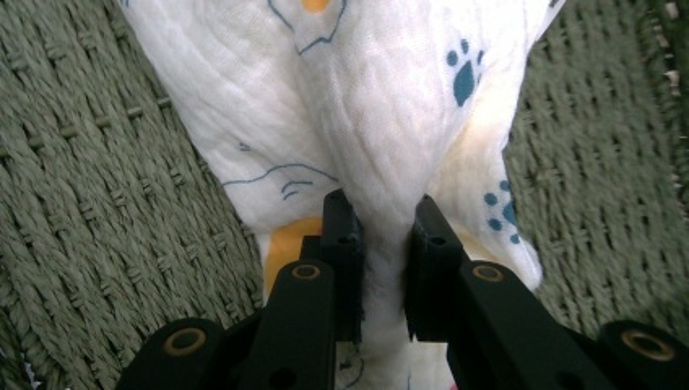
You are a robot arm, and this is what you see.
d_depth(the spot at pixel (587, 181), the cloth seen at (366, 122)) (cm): 6.1
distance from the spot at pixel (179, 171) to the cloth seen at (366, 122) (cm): 7.4
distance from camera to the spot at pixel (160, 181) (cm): 12.1
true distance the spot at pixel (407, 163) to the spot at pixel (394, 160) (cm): 0.3
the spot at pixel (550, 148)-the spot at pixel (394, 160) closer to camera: spot at pixel (394, 160)
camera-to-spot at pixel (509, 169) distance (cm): 13.6
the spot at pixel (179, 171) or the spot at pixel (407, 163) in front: spot at pixel (407, 163)
